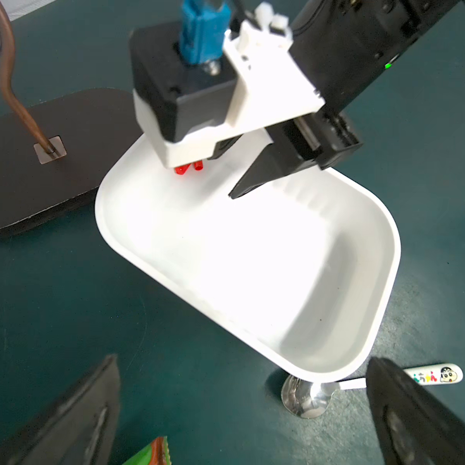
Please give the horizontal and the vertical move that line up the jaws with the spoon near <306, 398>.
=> Right by 4.8 cm, down by 12.4 cm.
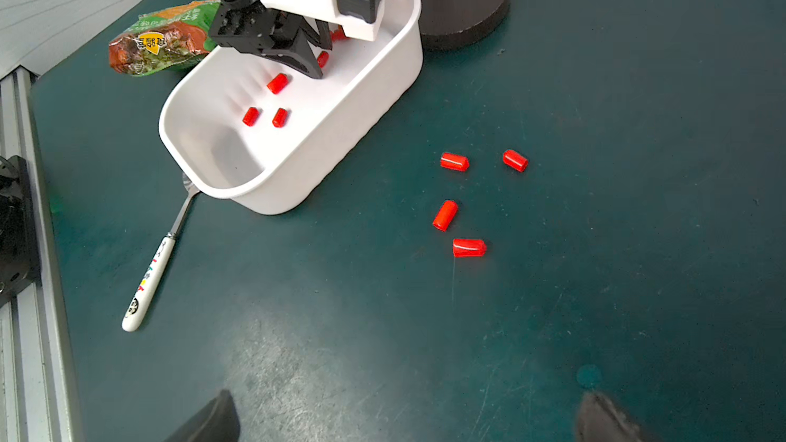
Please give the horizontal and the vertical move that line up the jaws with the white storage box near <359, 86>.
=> Left by 3.5 cm, up by 4.8 cm.
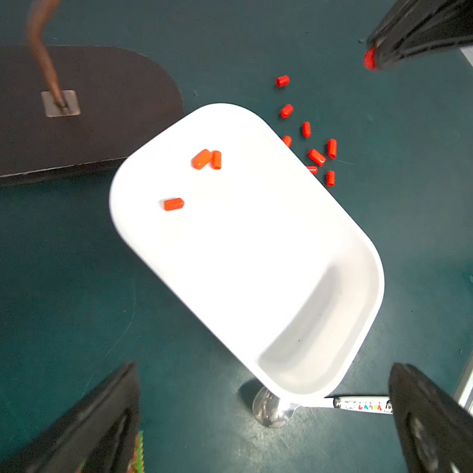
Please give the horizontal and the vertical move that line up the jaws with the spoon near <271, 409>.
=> Right by 0.2 cm, down by 15.2 cm.
